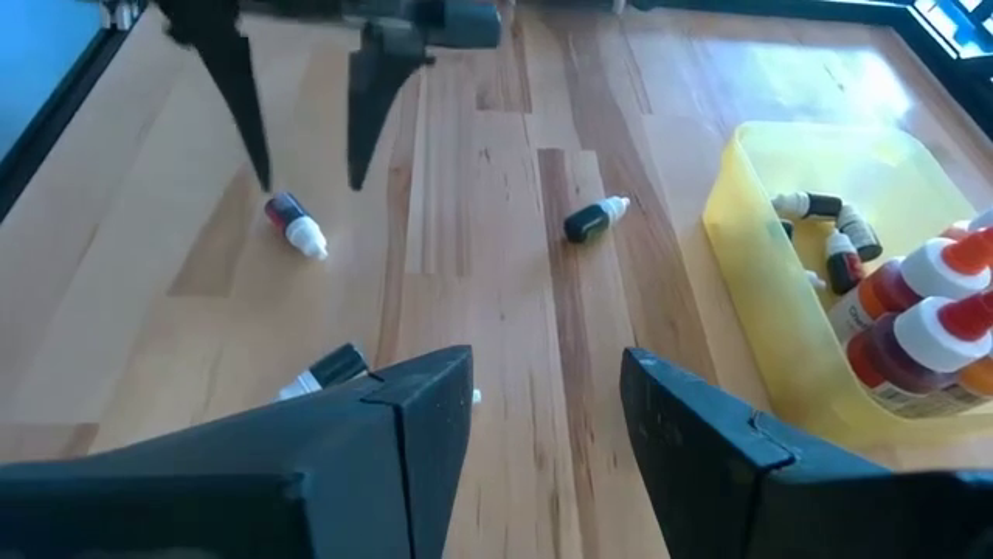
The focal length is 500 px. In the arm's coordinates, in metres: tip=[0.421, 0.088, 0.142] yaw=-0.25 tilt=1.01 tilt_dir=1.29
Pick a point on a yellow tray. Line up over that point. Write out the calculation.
Yellow tray: pixel (776, 334)
Going straight down, the gripper lands at: (511, 518)
Error right in the picture: about 0.142 m
Error up in the picture: about 0.090 m
Picture right, in the arm's axes = (cos(yaw), sin(yaw)) = (cos(-0.25), sin(-0.25)) = (0.969, -0.247)
Picture up, in the arm's axes = (-sin(yaw), cos(yaw)) = (0.247, 0.969)
Move = error right * picture right + error up * picture up = 0.142 * (0.969, -0.247) + 0.090 * (0.247, 0.969) = (0.160, 0.052) m
Goal = tip + move = (0.421, 0.088) + (0.160, 0.052) = (0.581, 0.140) m
Distance to move = sqrt(0.160^2 + 0.052^2) = 0.168 m
Lined up already (within 0.02 m)? 0.168 >= 0.02, so no
